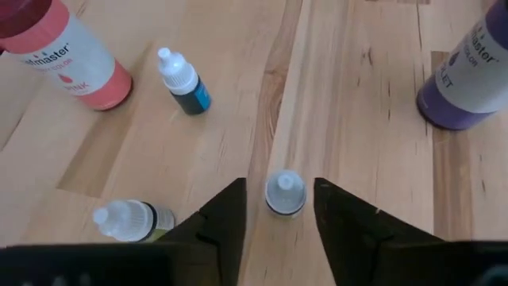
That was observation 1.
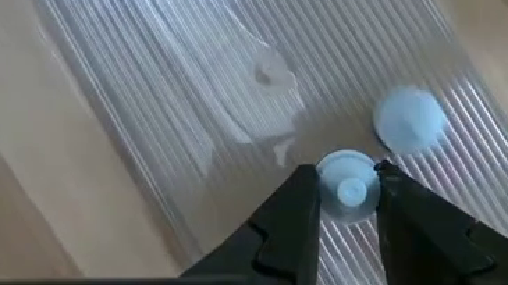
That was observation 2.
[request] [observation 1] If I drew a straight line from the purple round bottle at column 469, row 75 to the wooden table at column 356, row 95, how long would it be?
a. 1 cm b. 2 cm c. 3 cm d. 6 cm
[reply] d. 6 cm
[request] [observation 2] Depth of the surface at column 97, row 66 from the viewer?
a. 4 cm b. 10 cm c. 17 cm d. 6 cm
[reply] c. 17 cm
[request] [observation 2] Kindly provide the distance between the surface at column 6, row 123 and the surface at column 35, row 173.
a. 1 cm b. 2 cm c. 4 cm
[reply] b. 2 cm
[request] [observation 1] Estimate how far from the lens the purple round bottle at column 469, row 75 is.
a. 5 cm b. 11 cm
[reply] b. 11 cm
